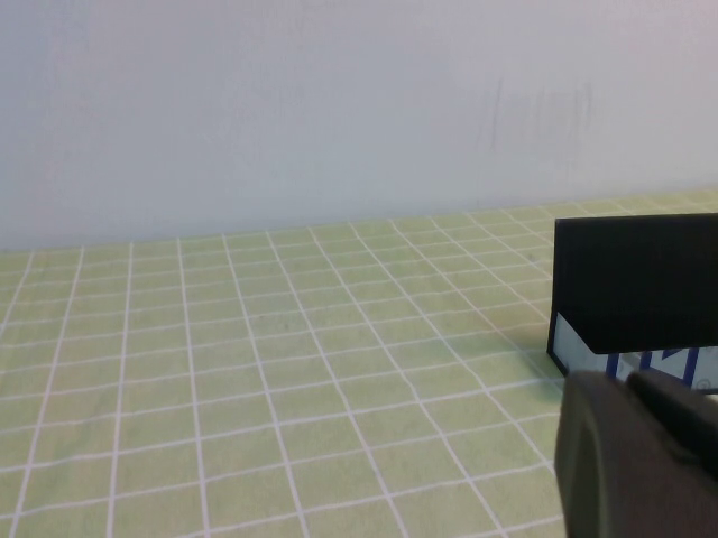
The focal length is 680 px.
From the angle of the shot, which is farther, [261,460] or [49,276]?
[49,276]

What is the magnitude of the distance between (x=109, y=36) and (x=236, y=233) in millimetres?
229

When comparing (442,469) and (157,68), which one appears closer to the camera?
(442,469)

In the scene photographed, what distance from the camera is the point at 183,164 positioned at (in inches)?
28.05

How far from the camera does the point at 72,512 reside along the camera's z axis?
359mm

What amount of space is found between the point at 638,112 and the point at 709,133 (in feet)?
0.372

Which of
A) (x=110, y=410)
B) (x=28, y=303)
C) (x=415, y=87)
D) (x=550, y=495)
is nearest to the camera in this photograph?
(x=550, y=495)

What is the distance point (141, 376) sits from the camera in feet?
1.578

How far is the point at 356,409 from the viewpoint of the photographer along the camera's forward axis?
44.4 cm

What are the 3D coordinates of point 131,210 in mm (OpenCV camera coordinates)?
(-234, -78, 716)

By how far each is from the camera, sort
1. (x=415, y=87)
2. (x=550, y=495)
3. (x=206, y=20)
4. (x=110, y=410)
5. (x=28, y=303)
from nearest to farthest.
(x=550, y=495) < (x=110, y=410) < (x=28, y=303) < (x=206, y=20) < (x=415, y=87)

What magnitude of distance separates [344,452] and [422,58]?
0.484 metres

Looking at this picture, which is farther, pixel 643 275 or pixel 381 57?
pixel 381 57

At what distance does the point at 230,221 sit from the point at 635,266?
16.86 inches

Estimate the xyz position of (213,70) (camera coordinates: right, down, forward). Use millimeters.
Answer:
(-141, -215, 685)

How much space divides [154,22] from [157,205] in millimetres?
180

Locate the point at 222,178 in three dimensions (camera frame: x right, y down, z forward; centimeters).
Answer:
(-14.1, -11.3, 72.9)

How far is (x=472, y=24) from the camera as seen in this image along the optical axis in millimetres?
736

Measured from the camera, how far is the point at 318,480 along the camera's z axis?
1.251 feet

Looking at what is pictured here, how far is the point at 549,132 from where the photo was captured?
2.658 ft

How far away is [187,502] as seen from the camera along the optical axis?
36.6cm

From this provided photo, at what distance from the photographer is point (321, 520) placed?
0.353 m

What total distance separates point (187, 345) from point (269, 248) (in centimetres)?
21.4
